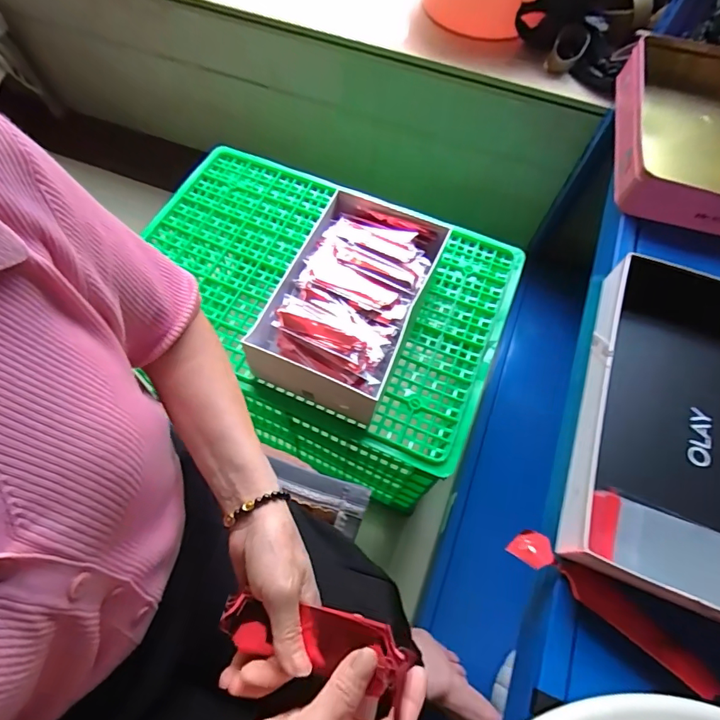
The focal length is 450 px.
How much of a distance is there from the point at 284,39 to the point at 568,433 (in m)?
1.093

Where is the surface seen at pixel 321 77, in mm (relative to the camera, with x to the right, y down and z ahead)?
(-98, -711, 1112)

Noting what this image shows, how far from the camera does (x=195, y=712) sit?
404mm

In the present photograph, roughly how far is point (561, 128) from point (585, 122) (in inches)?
1.77

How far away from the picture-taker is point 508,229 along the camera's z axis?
4.095 ft

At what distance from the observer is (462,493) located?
3.010ft

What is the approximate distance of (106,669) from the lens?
0.317 m

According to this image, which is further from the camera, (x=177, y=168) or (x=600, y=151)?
(x=177, y=168)

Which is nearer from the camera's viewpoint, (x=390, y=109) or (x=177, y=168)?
(x=390, y=109)

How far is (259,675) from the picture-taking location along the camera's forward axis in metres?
0.310

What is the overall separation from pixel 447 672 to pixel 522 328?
2.599 feet

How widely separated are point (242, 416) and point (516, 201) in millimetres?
1039

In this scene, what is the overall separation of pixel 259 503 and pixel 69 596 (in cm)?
13.6

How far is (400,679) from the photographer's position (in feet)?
0.924

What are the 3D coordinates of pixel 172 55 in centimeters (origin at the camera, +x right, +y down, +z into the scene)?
(-52.9, -85.8, 123.3)

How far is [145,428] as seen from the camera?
1.026ft

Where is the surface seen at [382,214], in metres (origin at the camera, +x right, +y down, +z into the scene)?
(0.037, -0.238, 0.732)

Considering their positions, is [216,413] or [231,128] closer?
[216,413]

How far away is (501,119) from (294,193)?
1.618 ft

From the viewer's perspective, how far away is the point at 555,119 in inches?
37.30

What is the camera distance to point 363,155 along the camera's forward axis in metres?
1.279

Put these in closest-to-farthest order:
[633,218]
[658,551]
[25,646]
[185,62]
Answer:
[25,646], [658,551], [633,218], [185,62]

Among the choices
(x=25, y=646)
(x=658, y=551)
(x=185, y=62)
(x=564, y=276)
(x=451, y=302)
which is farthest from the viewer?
(x=185, y=62)
